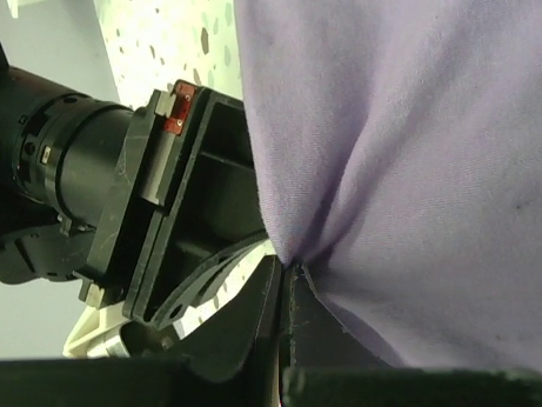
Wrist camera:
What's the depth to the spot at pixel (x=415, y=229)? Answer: About 147 mm from the camera.
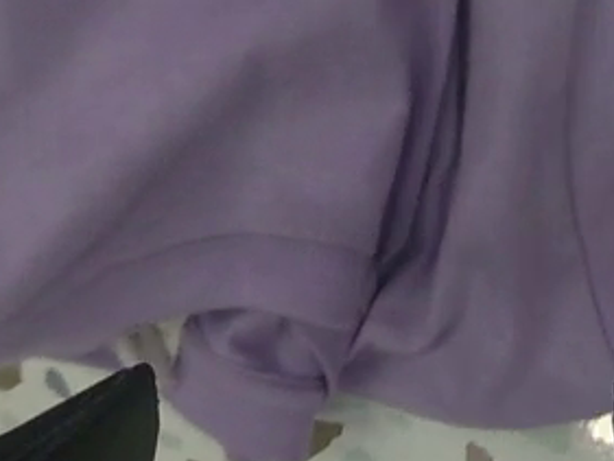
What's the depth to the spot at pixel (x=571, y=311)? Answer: About 233 mm from the camera.
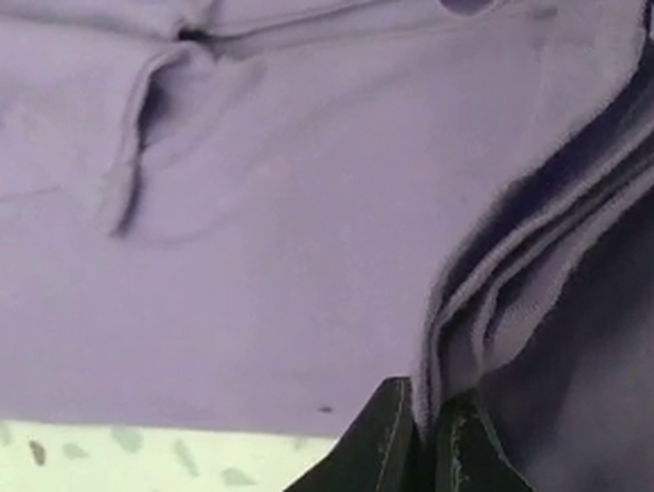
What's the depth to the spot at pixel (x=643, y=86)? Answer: About 146 mm from the camera.
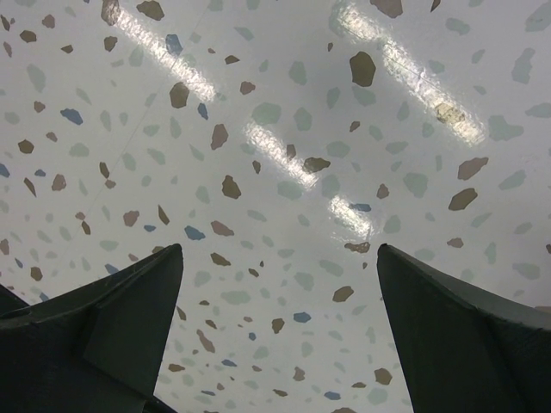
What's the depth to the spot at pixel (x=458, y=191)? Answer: About 233 mm from the camera.
